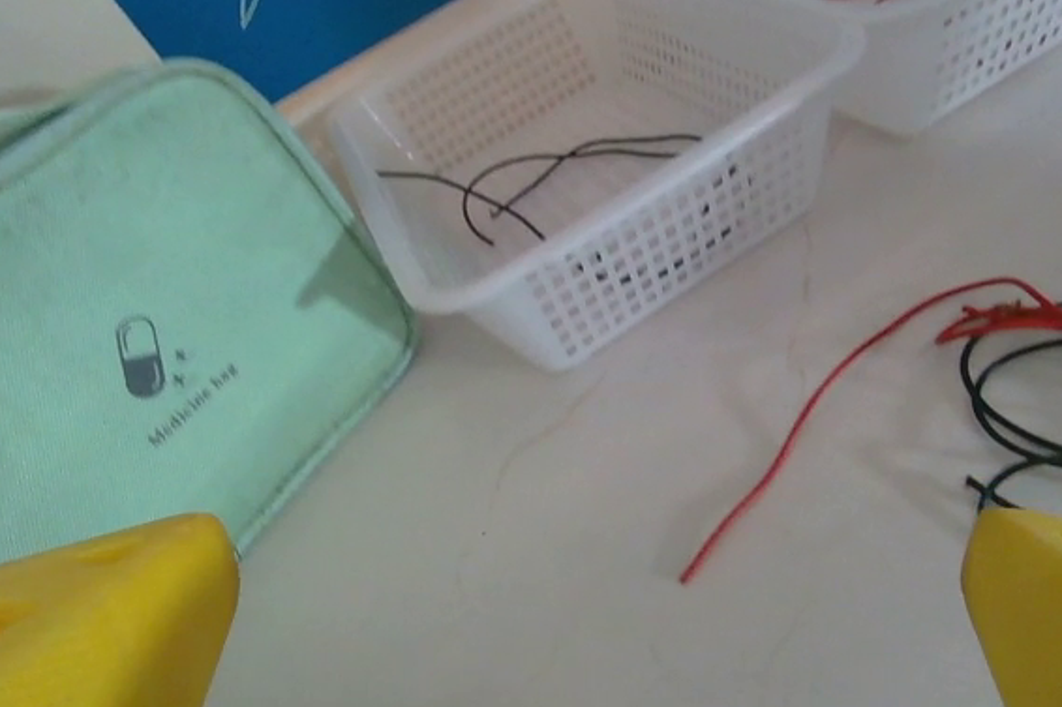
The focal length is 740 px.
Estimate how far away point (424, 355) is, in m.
0.476
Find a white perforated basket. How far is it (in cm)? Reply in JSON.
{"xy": [631, 44], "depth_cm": 60.1}
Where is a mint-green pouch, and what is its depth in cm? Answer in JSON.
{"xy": [197, 319], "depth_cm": 36.5}
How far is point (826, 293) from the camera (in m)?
0.387
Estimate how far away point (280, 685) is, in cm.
33.9
